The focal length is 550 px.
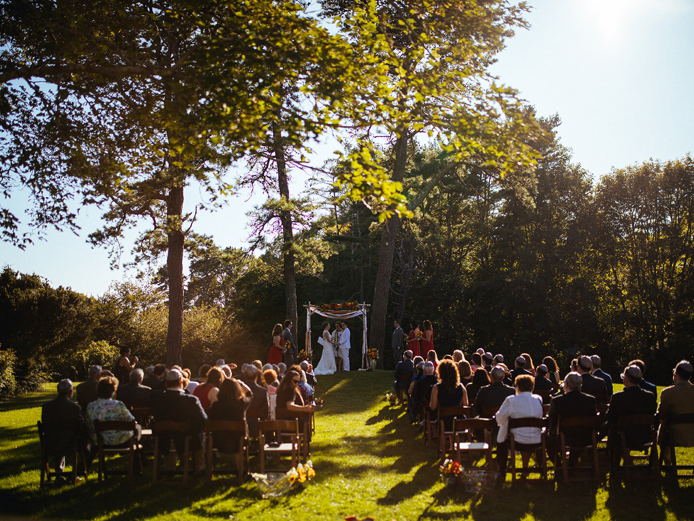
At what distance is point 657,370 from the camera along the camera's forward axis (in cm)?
2966

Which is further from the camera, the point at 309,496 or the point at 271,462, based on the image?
the point at 271,462

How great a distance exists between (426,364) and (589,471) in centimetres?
293

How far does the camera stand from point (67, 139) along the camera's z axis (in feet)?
33.0

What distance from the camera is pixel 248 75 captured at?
803 centimetres

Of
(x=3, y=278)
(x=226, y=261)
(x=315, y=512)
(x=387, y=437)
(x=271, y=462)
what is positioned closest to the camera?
(x=315, y=512)

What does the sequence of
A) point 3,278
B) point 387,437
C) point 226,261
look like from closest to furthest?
1. point 387,437
2. point 226,261
3. point 3,278

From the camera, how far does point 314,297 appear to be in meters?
41.8

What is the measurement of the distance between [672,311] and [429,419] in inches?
1038

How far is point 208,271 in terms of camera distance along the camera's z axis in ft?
186

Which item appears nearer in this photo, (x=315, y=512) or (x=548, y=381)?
(x=315, y=512)

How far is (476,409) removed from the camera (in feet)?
27.2

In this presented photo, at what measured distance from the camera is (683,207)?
3186 cm

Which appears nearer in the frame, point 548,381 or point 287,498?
point 287,498

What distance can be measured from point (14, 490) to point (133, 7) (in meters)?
8.29

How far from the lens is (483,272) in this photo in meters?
37.1

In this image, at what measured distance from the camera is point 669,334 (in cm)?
2988

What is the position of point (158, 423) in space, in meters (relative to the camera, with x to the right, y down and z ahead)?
(-2.45, 2.12, 7.20)

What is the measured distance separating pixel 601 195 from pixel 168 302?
2738 cm

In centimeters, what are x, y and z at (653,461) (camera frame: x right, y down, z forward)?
(407, 266, 736)

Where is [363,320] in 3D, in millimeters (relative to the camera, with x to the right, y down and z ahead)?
(711, 2576, 23783)

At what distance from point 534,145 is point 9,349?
2901 cm

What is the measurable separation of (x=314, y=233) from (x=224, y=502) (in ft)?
56.0
